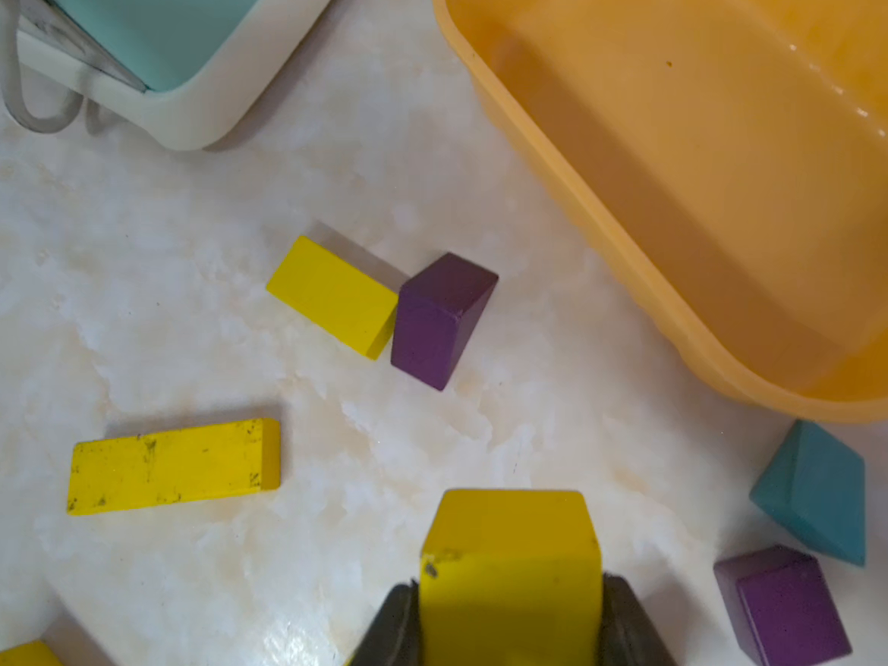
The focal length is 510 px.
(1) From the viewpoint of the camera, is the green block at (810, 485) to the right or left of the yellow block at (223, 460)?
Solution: Right
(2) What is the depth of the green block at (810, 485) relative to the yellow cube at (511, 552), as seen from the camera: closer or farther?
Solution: Farther
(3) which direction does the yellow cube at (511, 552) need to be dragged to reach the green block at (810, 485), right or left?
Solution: Right
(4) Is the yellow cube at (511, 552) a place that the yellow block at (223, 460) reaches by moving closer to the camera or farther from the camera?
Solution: Closer
